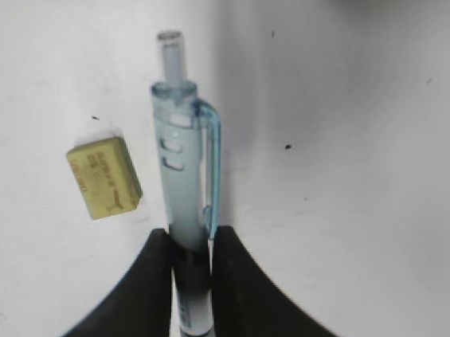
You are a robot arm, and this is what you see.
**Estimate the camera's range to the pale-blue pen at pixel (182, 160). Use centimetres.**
Roughly 9.9 centimetres from the viewpoint.

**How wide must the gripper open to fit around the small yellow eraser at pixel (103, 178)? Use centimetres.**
Close to 2.6 centimetres.

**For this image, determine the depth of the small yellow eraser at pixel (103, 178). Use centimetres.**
Approximately 17.0 centimetres.

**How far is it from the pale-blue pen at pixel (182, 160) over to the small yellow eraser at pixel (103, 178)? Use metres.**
The distance is about 0.080 metres.

